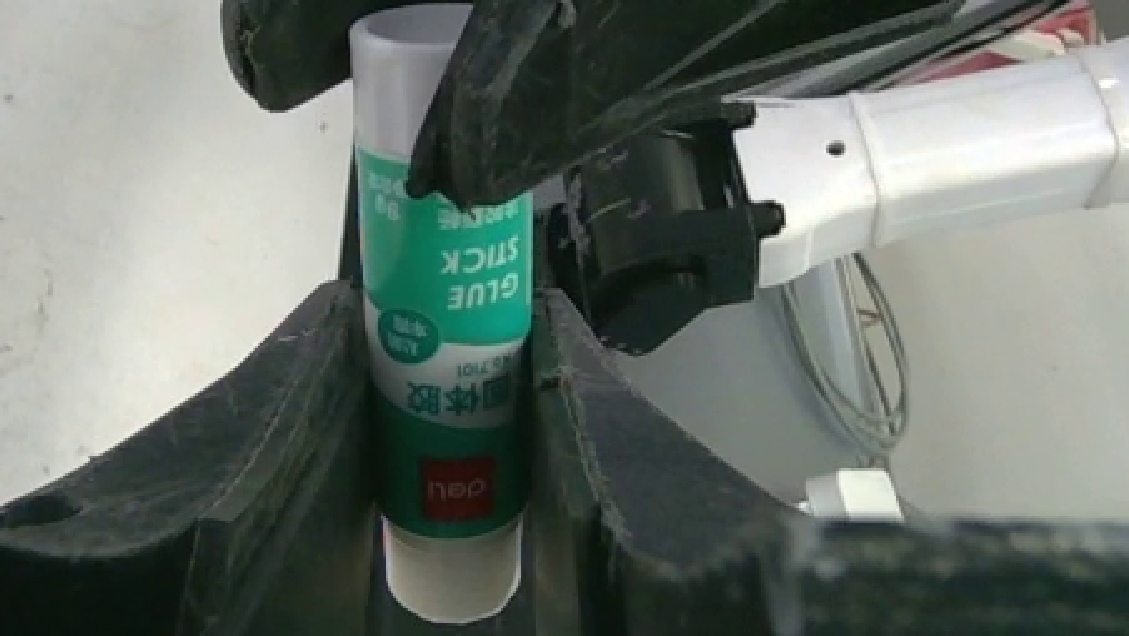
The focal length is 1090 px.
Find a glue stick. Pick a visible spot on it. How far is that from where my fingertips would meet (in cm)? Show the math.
Where the fingertips would meet: at (447, 312), depth ≈ 14.9 cm
Glue stick: at (449, 256), depth ≈ 11.4 cm
Ahead = object depth - fingertip depth = 11.4 - 14.9 = -3.5 cm
Right of the fingertips ≈ 0.1 cm
Down from the fingertips ≈ -1.0 cm
Straight-line distance = √(ahead² + right² + down²) = √((-3.5)² + 0.1² + (-1.0)²) = 3.6 cm
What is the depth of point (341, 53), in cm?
11.8
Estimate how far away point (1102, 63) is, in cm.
40.9
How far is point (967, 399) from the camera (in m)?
2.30
